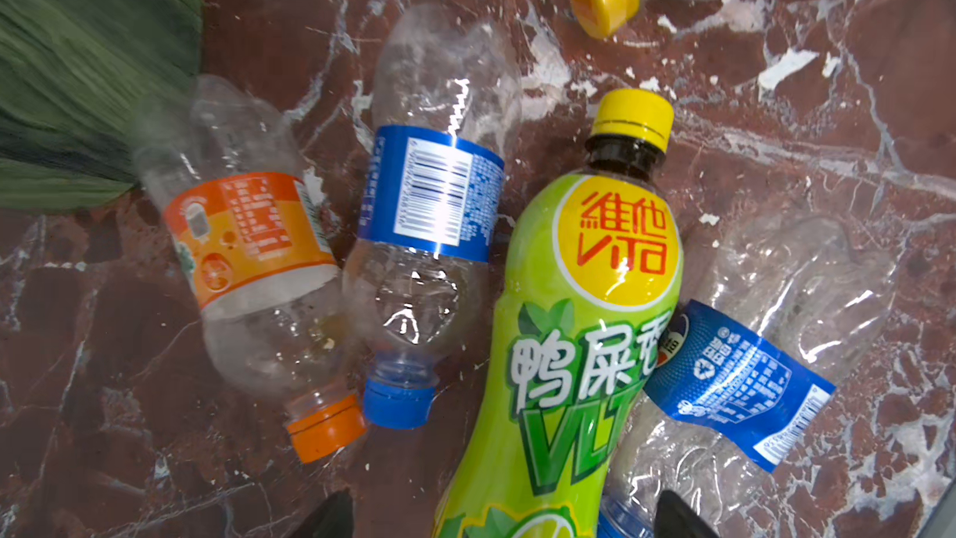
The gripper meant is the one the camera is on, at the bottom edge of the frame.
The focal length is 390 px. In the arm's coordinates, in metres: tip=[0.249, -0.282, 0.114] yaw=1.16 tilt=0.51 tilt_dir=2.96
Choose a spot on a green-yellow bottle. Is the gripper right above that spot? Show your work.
Green-yellow bottle: at (575, 368)
Spot straight below the gripper: (514, 451)
Gap right in the picture ≈ 0.021 m
Gap up in the picture ≈ 0.029 m
Picture right, in the arm's axes = (cos(yaw), sin(yaw)) = (cos(1.16), sin(1.16)) = (0.399, 0.917)
Picture up, in the arm's axes = (-sin(yaw), cos(yaw)) = (-0.917, 0.399)
Move = gap right * picture right + gap up * picture up = 0.021 * (0.399, 0.917) + 0.029 * (-0.917, 0.399) = (-0.018, 0.031) m
Target = tip + move = (0.249, -0.282) + (-0.018, 0.031) = (0.231, -0.251) m
Length of the move = sqrt((-0.018)^2 + 0.031^2) = 0.036 m
Lined up (within 0.02 m)? 0.036 >= 0.02, so no
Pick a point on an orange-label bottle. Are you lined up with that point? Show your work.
Orange-label bottle: at (250, 240)
Spot straight below the gripper: (514, 451)
Gap right in the picture ≈ -0.106 m
Gap up in the picture ≈ 0.073 m
Picture right, in the arm's axes = (cos(yaw), sin(yaw)) = (cos(1.16), sin(1.16)) = (0.399, 0.917)
Picture up, in the arm's axes = (-sin(yaw), cos(yaw)) = (-0.917, 0.399)
Move = gap right * picture right + gap up * picture up = -0.106 * (0.399, 0.917) + 0.073 * (-0.917, 0.399) = (-0.109, -0.068) m
Target = tip + move = (0.249, -0.282) + (-0.109, -0.068) = (0.140, -0.350) m
Length of the move = sqrt((-0.109)^2 + (-0.068)^2) = 0.128 m
Lined up (within 0.02 m)? 0.128 >= 0.02, so no
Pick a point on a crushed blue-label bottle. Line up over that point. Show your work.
Crushed blue-label bottle: at (745, 337)
Spot straight below the gripper: (514, 451)
Gap right in the picture ≈ 0.081 m
Gap up in the picture ≈ 0.037 m
Picture right, in the arm's axes = (cos(yaw), sin(yaw)) = (cos(1.16), sin(1.16)) = (0.399, 0.917)
Picture up, in the arm's axes = (-sin(yaw), cos(yaw)) = (-0.917, 0.399)
Move = gap right * picture right + gap up * picture up = 0.081 * (0.399, 0.917) + 0.037 * (-0.917, 0.399) = (-0.002, 0.089) m
Target = tip + move = (0.249, -0.282) + (-0.002, 0.089) = (0.247, -0.193) m
Length of the move = sqrt((-0.002)^2 + 0.089^2) = 0.089 m
Lined up before the move (within 0.02 m)? 0.089 >= 0.02, so no
